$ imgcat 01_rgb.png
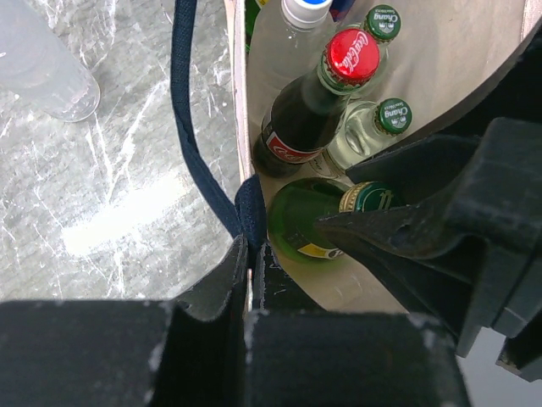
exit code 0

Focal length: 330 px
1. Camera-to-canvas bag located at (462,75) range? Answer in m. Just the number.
0.235
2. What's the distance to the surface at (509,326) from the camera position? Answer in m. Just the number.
0.081
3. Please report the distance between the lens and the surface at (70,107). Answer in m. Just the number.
0.340
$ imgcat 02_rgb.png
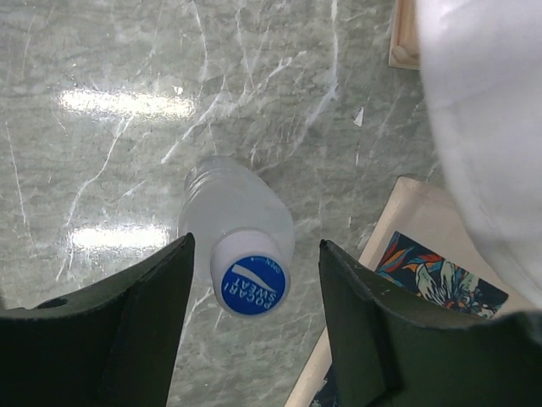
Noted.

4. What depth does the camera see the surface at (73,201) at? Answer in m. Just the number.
0.298
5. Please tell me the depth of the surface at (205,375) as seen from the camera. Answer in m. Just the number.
0.366
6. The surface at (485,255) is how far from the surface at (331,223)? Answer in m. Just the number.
0.285
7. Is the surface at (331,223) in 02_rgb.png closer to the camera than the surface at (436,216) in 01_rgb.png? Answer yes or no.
No
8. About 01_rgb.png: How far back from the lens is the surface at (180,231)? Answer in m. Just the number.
0.383
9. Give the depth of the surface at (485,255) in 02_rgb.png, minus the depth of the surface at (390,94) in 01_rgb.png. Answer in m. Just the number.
-0.264
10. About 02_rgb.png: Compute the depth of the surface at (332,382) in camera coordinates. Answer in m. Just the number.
0.355
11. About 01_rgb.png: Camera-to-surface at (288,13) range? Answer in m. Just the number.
0.210
